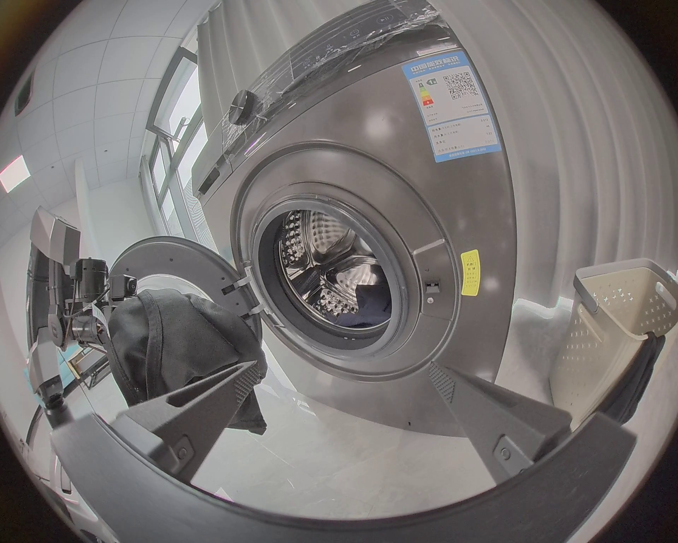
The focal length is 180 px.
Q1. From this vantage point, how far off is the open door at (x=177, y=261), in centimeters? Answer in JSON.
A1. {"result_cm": 32.1}

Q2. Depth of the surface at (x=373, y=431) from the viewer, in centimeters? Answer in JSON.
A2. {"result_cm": 42.2}

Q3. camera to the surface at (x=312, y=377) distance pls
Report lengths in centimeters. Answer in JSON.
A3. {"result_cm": 47.4}

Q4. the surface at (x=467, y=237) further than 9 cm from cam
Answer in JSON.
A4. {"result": true}

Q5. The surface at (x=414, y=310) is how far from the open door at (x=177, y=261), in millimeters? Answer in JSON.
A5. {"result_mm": 471}

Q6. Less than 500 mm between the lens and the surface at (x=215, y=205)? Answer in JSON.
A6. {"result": true}

